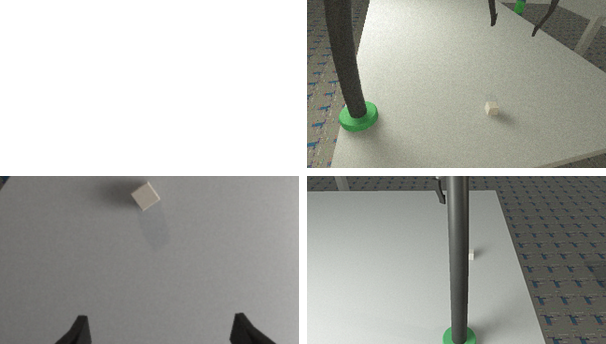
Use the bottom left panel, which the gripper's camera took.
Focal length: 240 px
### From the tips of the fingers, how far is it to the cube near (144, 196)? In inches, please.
Around 8 inches.

